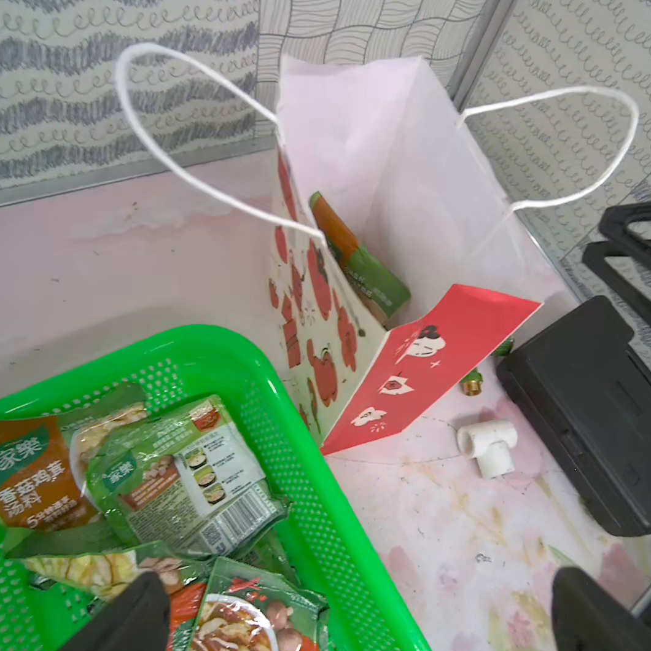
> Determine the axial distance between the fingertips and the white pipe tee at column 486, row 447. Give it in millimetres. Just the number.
305
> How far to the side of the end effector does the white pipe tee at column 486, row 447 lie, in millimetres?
140 right
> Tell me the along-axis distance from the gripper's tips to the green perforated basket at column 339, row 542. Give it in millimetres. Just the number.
176
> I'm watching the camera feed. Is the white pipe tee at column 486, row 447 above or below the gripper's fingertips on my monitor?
above
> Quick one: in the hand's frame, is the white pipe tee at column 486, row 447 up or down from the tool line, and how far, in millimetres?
200 down
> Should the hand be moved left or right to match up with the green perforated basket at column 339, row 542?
left
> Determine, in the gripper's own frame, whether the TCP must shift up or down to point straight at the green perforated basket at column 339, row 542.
down
